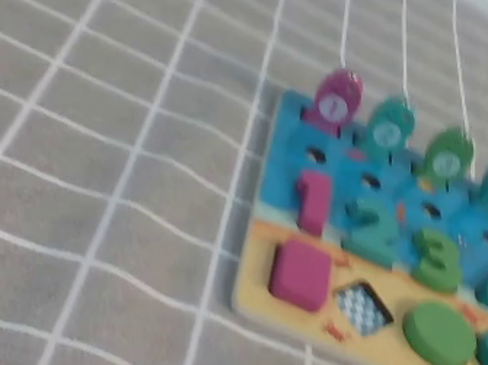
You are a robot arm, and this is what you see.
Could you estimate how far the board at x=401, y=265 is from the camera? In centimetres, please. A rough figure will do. 42
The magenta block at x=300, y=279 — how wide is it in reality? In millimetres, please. 25
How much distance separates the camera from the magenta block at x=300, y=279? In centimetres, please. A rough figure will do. 36
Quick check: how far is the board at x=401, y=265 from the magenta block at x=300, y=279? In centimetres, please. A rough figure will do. 7
